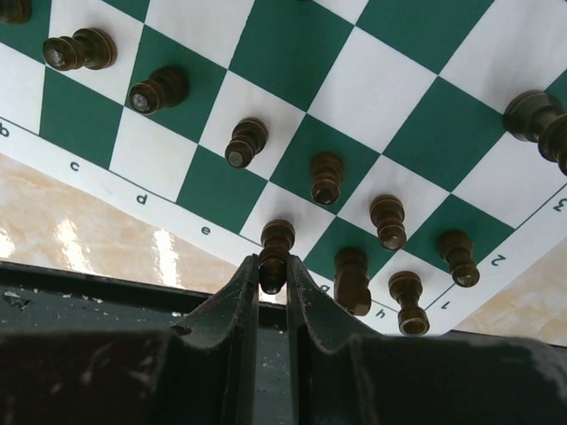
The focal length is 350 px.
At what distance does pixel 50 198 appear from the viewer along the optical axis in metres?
0.19

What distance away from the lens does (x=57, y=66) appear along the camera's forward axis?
0.411 feet

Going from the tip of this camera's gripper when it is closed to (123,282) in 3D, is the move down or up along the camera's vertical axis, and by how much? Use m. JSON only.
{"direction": "down", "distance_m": 0.024}

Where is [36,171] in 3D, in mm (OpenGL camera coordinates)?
(-133, 24, -185)

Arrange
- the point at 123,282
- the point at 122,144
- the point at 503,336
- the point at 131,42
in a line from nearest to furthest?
the point at 131,42 < the point at 122,144 < the point at 503,336 < the point at 123,282

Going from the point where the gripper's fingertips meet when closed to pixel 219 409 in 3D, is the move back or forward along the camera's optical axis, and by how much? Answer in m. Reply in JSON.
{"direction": "back", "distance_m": 0.091}

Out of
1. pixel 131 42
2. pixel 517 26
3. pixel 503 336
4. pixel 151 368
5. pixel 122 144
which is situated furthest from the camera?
pixel 503 336

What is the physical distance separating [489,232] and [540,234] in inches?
0.89

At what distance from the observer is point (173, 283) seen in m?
0.21

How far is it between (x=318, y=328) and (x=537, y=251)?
146mm

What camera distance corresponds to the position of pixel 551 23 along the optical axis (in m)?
0.12

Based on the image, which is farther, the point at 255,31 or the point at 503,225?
the point at 503,225

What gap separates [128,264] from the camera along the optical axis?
0.695ft

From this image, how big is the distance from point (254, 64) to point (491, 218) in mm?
126

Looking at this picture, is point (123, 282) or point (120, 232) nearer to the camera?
point (120, 232)

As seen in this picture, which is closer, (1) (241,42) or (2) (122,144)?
(1) (241,42)

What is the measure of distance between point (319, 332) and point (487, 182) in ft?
0.40

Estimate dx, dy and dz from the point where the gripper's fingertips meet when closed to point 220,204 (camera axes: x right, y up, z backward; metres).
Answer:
(-0.029, 0.026, -0.028)

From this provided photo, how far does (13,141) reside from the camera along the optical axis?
0.575 ft

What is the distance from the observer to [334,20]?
12.7 centimetres

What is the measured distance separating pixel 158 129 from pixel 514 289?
19.6cm

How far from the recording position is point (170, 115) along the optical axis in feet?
0.51

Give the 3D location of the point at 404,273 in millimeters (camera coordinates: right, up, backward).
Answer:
(64, -30, -182)

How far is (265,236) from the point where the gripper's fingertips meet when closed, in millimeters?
26

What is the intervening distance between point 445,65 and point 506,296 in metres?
0.13

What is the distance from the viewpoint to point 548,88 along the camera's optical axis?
12.9cm

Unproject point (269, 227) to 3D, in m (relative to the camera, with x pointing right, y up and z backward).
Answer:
(-0.007, -0.006, -0.174)
